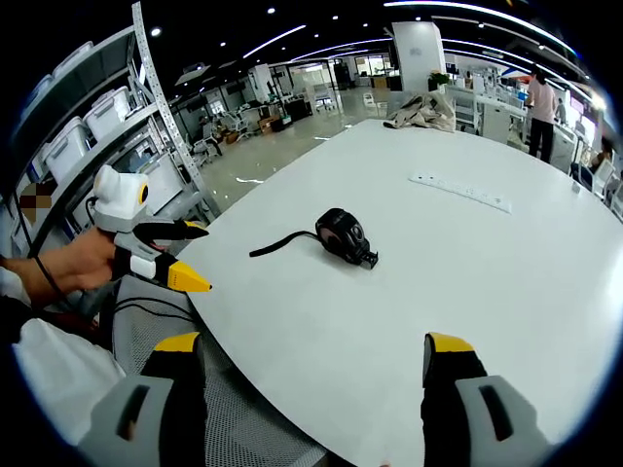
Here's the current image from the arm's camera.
The nearer to the camera, of the spot at (211, 328) and the spot at (344, 89), is the spot at (211, 328).
The nearer to the camera, of the tape measure at (344, 233) and the spot at (382, 100), is the tape measure at (344, 233).
The nearer to the camera, of the spot at (208, 117) and the spot at (350, 311), is the spot at (350, 311).
The nearer to the camera, of the spot at (240, 101) and the spot at (259, 173), is the spot at (259, 173).
Between the spot at (211, 328) and the tape measure at (344, 233), the distance is 1.0 feet.
